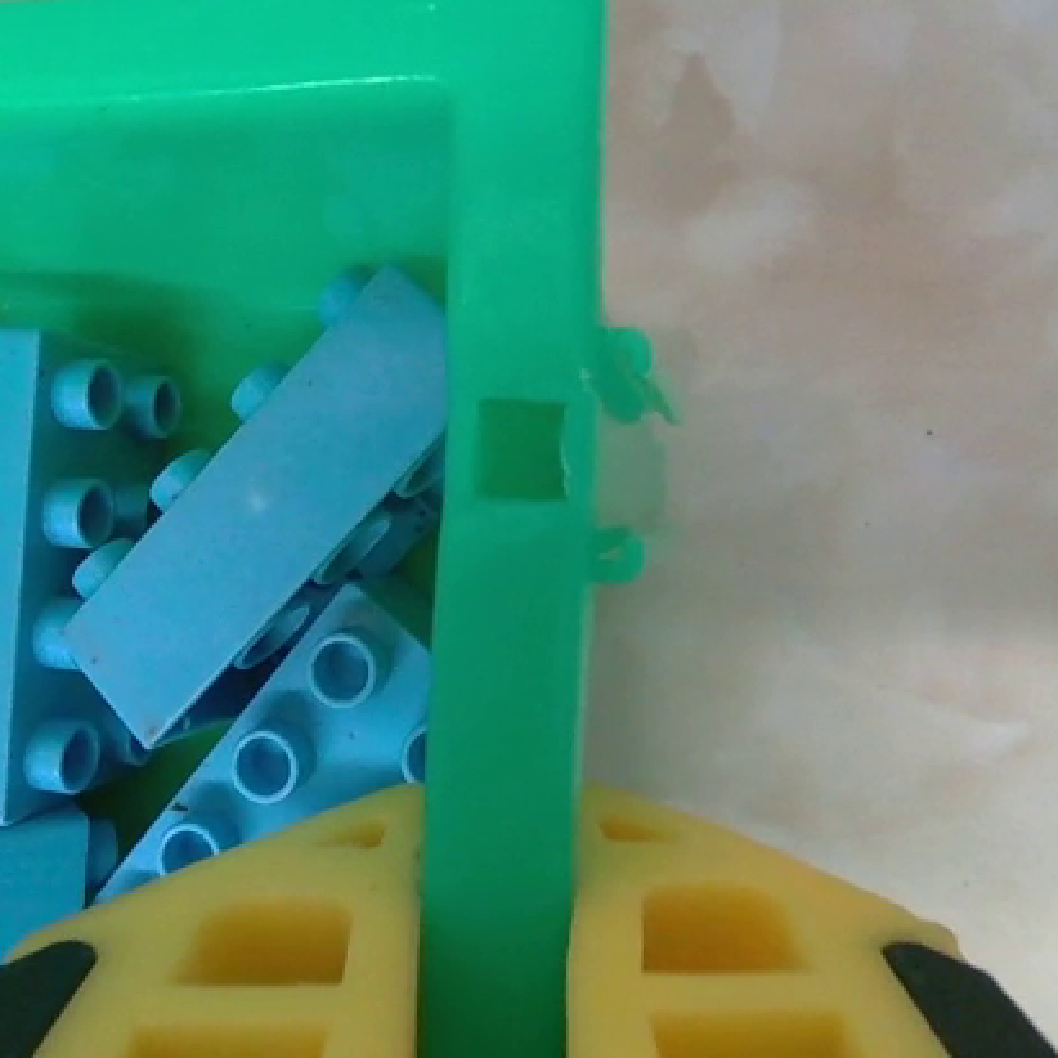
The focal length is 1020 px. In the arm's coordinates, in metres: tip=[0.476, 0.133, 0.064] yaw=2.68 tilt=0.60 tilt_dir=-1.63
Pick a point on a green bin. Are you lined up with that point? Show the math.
Green bin: at (526, 209)
Spot straight below the gripper: (585, 735)
Error right in the image ~ 0.009 m (as if seen from straight overhead; perspective puts the point's pixel left of the landing spot)
Error up in the image ~ 0.051 m
Image right, in the arm's axes = (cos(yaw), sin(yaw)) = (cos(2.68), sin(2.68)) = (-0.895, 0.445)
Image up, in the arm's axes = (-sin(yaw), cos(yaw)) = (-0.445, -0.895)
Move = error right * image right + error up * image up = 0.009 * (-0.895, 0.445) + 0.051 * (-0.445, -0.895) = (-0.031, -0.042) m
Target = tip + move = (0.476, 0.133) + (-0.031, -0.042) = (0.445, 0.091) m
Distance to move = sqrt((-0.031)**2 + (-0.042)**2) = 0.052 m
Lined up (within 0.02 m)? 0.052 >= 0.02, so no
